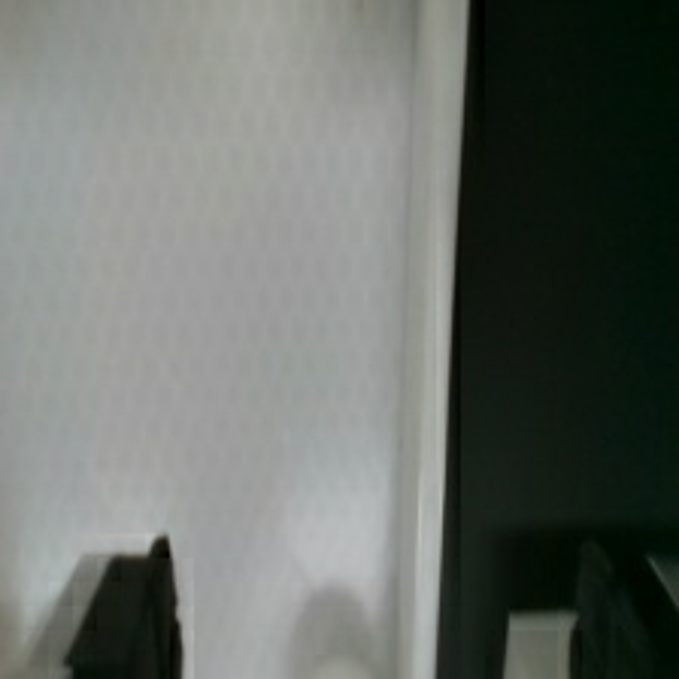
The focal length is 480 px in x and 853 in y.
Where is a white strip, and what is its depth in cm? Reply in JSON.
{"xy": [441, 40], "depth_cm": 14.0}
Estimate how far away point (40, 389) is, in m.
0.152
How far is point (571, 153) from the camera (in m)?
0.149
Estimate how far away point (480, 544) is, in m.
0.172
